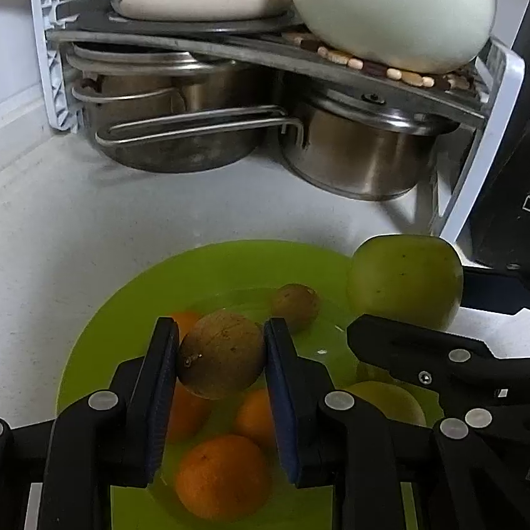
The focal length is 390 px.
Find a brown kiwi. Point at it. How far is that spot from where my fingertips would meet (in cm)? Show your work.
Where the fingertips would meet: at (219, 330), depth ≈ 13.1 cm
Brown kiwi: at (223, 355), depth ≈ 10.4 cm
Ahead = object depth - fingertip depth = 10.4 - 13.1 = -2.7 cm
Right of the fingertips ≈ 0.1 cm
Down from the fingertips ≈ 0.0 cm
Distance = √(ahead² + right² + down²) = √((-2.7)² + 0.1² + 0.0²) = 2.7 cm
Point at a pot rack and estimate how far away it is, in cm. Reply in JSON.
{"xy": [483, 132], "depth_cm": 19.7}
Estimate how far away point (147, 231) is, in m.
0.29
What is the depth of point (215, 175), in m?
0.35
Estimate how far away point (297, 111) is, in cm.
31.3
